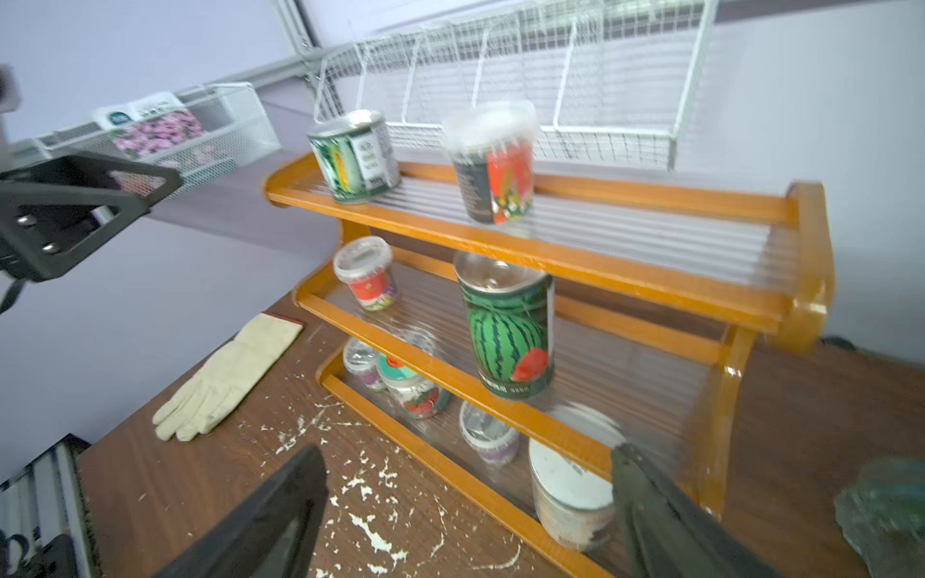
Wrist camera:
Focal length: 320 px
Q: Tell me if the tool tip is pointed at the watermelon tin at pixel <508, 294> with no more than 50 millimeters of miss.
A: yes
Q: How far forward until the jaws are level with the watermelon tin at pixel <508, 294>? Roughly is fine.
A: ~13 centimeters
